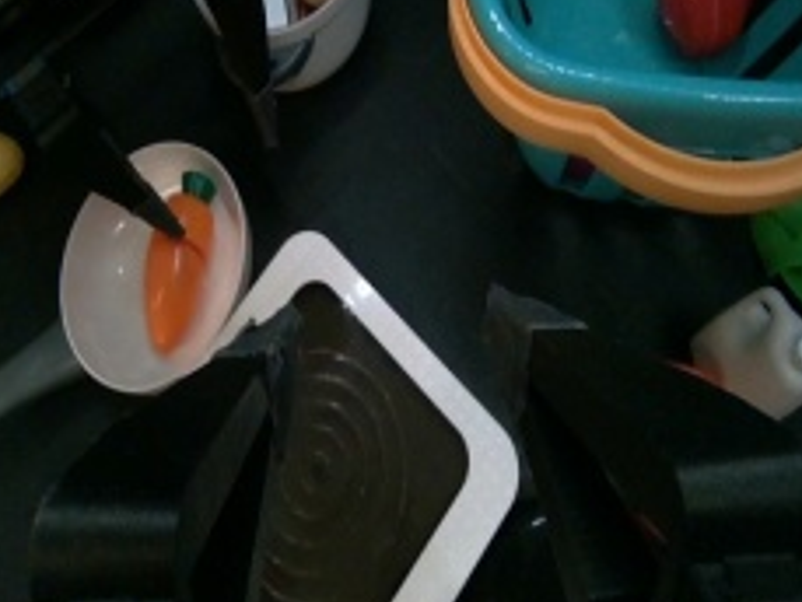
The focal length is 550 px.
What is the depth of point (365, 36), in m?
0.375
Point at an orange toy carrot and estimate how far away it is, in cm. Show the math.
Location: (176, 271)
Edges: (150, 255), (205, 267)
Size in pixels = sqrt((205 - 150)^2 + (267 - 255)^2) = 56 px
Real size: about 3.1 cm
Distance from the camera = focal length * real size / size in pixels = 550 * 3.1 / 56 = 30.4 cm
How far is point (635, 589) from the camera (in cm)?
10.0
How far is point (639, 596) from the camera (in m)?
0.100
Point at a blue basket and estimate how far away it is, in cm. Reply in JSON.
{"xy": [600, 40], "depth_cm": 34.0}
